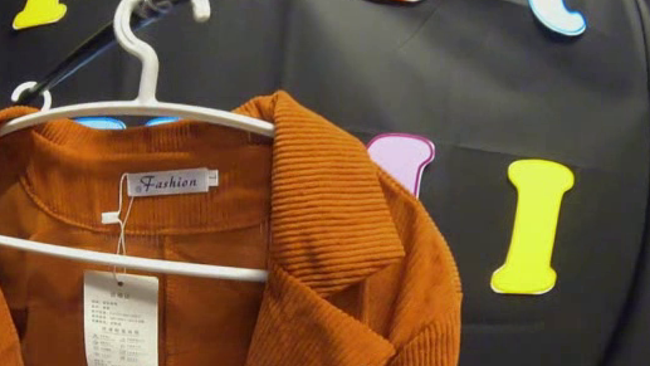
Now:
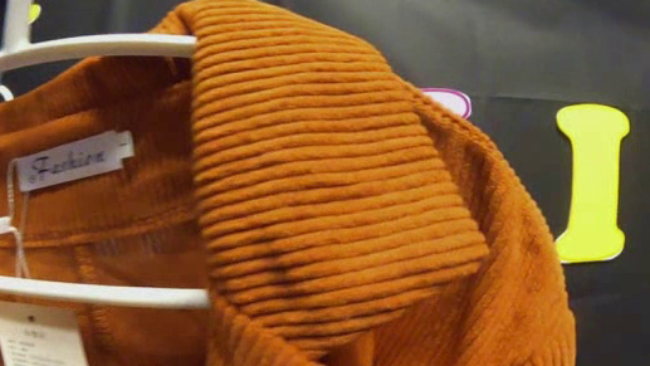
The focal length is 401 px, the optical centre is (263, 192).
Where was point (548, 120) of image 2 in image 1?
[501, 170]
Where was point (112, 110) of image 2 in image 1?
[205, 154]
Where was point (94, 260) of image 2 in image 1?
[174, 247]
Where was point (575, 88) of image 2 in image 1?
[530, 144]
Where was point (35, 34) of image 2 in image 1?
[58, 34]
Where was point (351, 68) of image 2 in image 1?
[352, 160]
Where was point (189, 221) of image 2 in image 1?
[246, 228]
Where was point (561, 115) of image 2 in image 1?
[513, 167]
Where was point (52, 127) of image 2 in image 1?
[157, 157]
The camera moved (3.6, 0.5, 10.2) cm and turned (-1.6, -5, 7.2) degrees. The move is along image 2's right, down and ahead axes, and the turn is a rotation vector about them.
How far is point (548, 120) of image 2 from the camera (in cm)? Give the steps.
In image 1: (501, 170)
Lens distortion: too large to triangulate
Depth ≈ 50.6 cm
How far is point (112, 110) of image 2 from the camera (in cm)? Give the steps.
In image 1: (205, 154)
Lens distortion: too large to triangulate
Depth ≈ 13.4 cm
